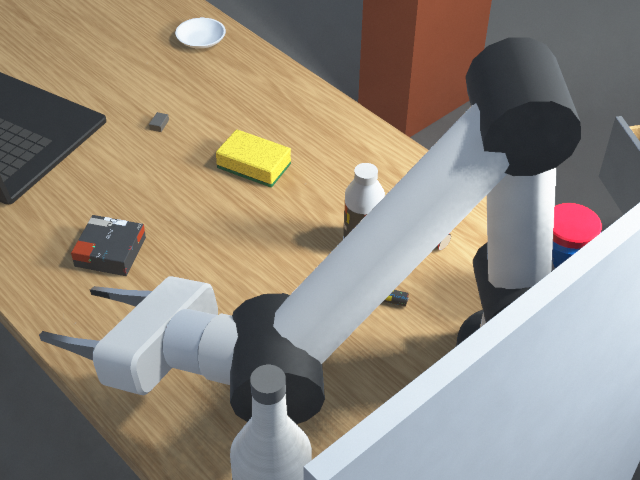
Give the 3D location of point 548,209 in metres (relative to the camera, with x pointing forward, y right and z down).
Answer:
(1.025, 0.233, -0.031)

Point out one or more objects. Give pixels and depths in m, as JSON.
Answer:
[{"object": "sponge", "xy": [253, 158], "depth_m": 1.456}, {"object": "box", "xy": [108, 245], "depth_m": 1.336}]

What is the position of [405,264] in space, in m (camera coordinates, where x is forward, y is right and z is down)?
(0.957, 0.081, 0.023)

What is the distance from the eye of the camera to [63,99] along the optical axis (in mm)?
1578

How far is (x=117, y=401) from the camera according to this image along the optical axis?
1.197 m

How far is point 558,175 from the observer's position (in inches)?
104.55

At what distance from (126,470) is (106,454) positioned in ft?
0.192

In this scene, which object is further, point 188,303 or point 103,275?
point 103,275

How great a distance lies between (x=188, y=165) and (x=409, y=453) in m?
0.793

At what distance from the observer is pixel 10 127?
5.015 feet

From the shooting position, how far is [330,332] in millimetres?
963

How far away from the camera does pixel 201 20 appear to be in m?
1.729

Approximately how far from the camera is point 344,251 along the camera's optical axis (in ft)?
3.159

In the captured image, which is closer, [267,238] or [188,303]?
[188,303]

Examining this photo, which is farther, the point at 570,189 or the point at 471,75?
the point at 570,189

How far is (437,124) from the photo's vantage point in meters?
2.797

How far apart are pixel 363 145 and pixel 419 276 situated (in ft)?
0.904

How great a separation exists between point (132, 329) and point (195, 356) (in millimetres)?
77
